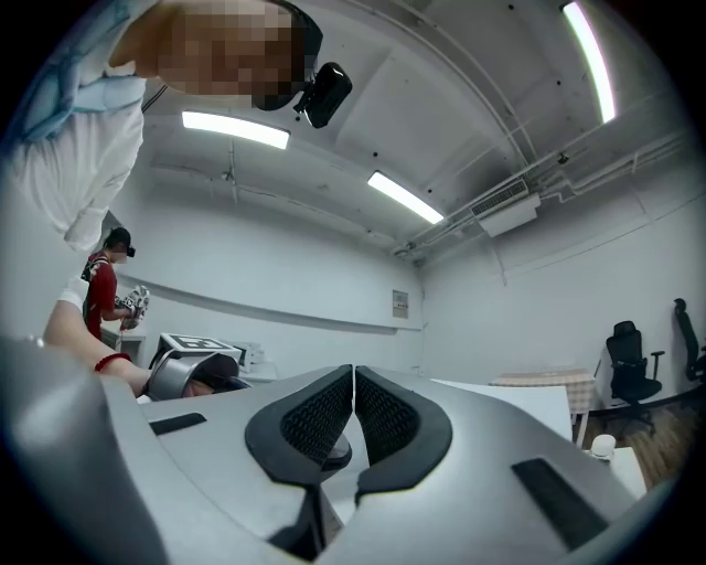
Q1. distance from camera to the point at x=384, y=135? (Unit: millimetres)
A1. 1659 mm

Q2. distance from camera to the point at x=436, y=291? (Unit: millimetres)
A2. 3501 mm

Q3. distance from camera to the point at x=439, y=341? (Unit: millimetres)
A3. 3142 mm

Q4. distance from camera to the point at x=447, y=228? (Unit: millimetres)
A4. 2839 mm

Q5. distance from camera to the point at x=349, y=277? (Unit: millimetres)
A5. 2970 mm

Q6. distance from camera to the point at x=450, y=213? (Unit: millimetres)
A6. 2557 mm

